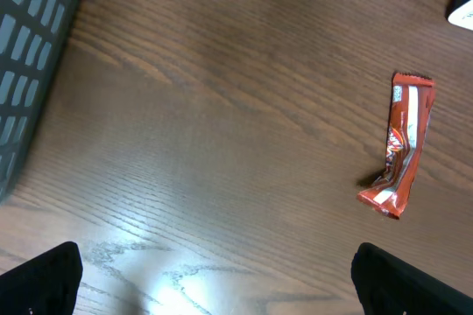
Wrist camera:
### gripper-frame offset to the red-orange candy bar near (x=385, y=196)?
In the gripper's frame, the offset from the fingertips to the red-orange candy bar near (x=385, y=196) is 7.6 inches to the right, 4.2 inches down and 7.8 inches forward.

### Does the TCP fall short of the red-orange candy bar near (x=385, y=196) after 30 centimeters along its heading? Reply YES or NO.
NO

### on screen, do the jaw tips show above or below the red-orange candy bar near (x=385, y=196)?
In the photo, the jaw tips are below the red-orange candy bar near (x=385, y=196).

